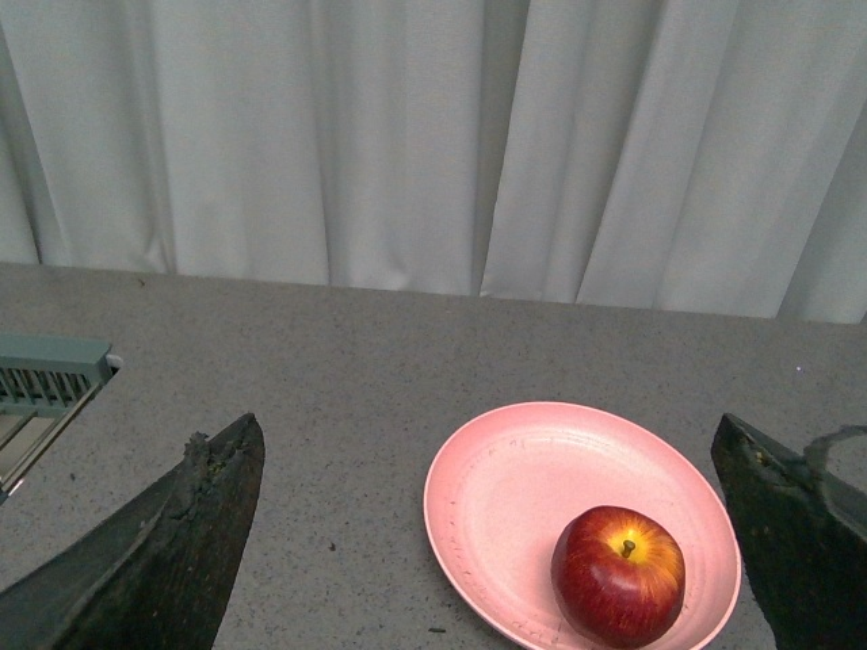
<question>Determine whether the apple is down or up from the plate at 529,466 in the image.</question>
<answer>down</answer>
<question>Judging by depth from the camera, is the apple farther or closer than the plate at 529,466?</question>
<answer>closer</answer>
<question>To line up with the plate at 529,466, should the gripper slide right or left?</question>
<answer>right</answer>
<question>are the fingers sitting to the right of the apple? (yes/no)</question>
<answer>no</answer>
